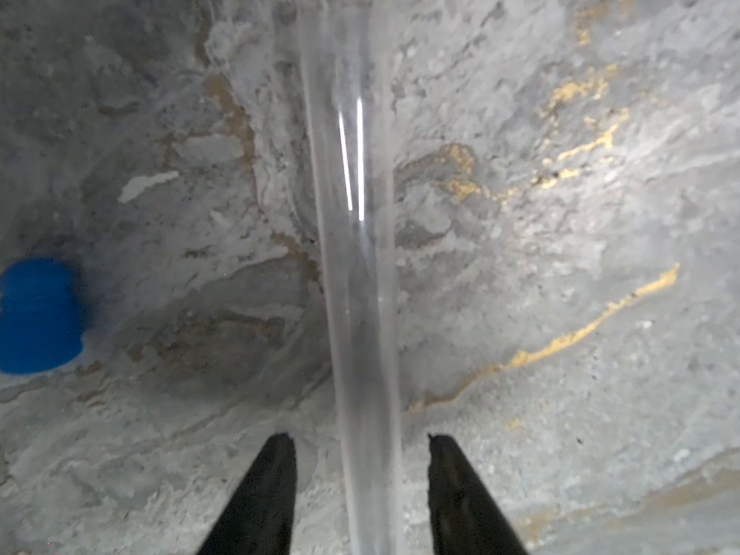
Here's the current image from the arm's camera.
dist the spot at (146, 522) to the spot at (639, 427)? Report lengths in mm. 137
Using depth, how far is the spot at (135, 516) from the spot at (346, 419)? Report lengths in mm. 73
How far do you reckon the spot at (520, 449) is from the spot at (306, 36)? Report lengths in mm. 102
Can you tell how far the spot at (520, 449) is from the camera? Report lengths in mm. 111
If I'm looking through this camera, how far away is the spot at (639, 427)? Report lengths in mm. 106
